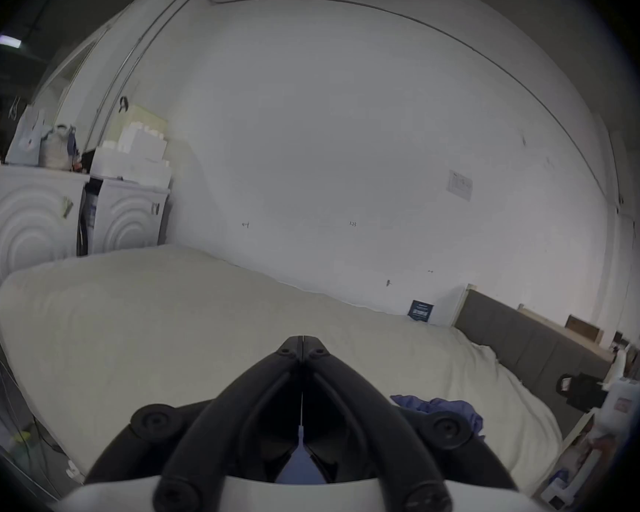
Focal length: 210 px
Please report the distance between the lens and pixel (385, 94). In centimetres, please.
Looks like 114.3 cm.

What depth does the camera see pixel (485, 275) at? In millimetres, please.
1305 mm.

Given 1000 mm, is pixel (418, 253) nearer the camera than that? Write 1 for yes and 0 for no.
0

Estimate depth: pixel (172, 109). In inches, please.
I'd say 45.2 in.

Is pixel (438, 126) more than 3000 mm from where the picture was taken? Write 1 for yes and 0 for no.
0

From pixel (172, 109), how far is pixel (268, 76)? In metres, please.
That's roughly 0.846 m.

